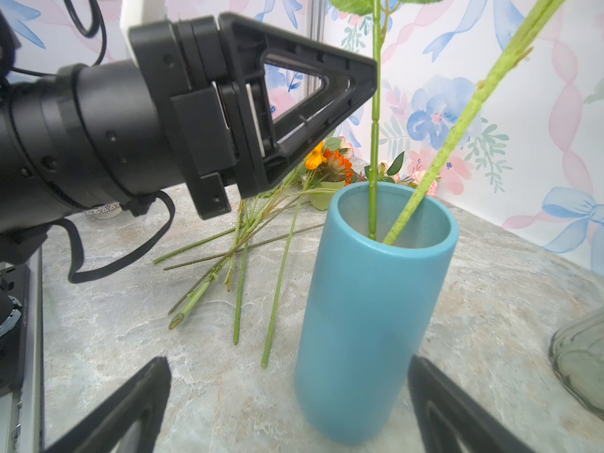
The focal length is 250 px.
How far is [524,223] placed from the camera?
510 mm

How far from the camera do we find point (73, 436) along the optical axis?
58mm

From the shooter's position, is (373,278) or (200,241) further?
(200,241)

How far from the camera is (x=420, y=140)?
0.610m

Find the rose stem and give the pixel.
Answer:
(374, 117)

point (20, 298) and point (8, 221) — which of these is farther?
point (20, 298)

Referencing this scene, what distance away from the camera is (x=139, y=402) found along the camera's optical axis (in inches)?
2.85

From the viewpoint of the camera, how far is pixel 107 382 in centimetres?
26.4

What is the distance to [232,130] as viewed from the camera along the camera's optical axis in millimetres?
106

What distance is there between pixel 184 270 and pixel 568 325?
0.514 m

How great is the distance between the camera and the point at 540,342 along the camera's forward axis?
0.338 meters

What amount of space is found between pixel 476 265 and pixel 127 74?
50.0cm

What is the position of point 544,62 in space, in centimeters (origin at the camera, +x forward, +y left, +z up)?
(42.5, -38.3, 24.4)

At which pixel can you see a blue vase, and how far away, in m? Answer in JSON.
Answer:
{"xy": [370, 313], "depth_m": 0.144}

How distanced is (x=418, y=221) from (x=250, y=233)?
0.328 metres

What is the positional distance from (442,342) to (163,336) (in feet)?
1.138

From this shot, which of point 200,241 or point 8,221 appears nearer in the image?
point 8,221

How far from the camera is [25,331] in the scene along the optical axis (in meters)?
0.295

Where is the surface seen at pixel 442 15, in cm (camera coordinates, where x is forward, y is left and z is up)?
(50.1, -26.8, 37.9)
